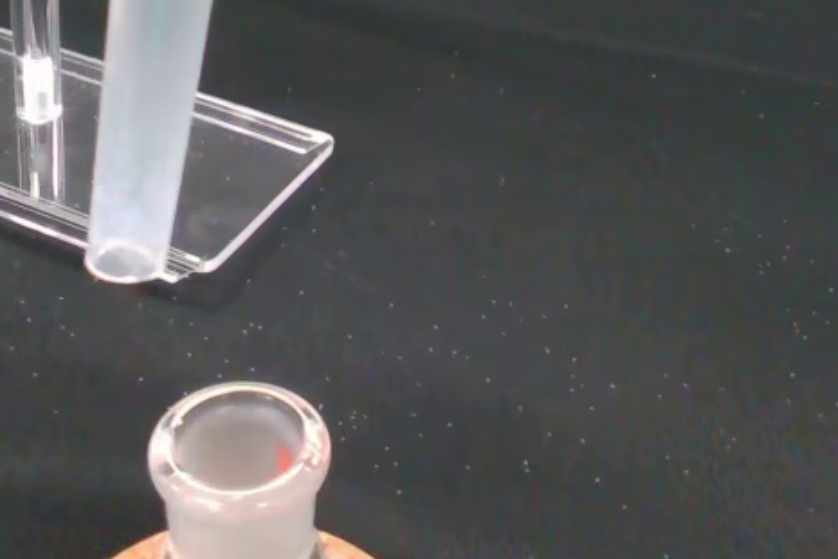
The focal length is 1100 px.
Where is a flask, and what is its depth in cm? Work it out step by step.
Location: (238, 464)
Edges: (160, 498), (323, 481)
Size in pixels = √((323 − 160)² + (498 − 481)²) = 164 px
Real size ≈ 2.5 cm
Distance = focal length × real size ÷ size in pixels = 1100 × 2.5 ÷ 164 = 16.8 cm
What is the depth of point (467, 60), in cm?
50.4
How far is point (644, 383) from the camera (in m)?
0.325
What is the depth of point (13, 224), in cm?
36.0
